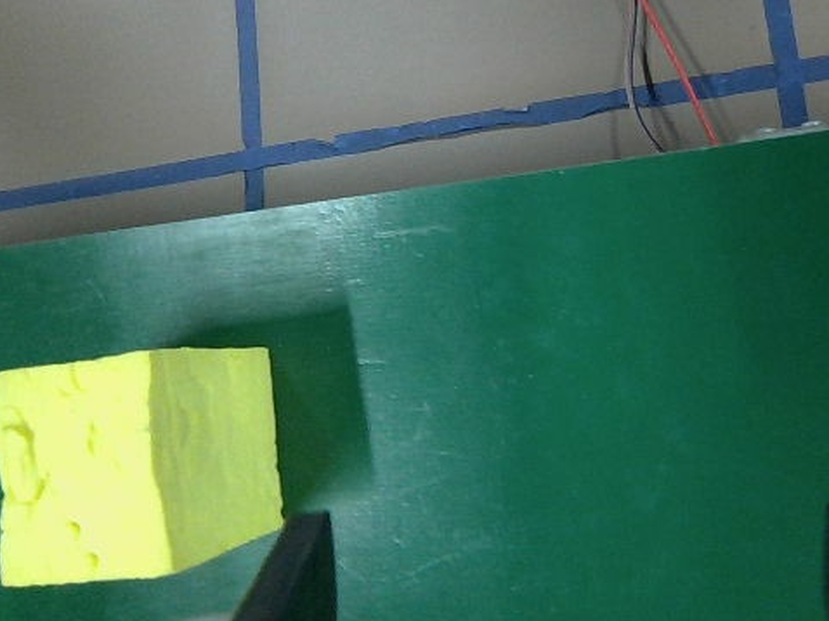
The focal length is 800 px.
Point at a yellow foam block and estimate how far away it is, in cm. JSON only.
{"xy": [137, 470], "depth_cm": 22.9}
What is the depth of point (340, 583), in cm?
26.9
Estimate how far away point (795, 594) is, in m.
0.235
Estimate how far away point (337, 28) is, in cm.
37.0
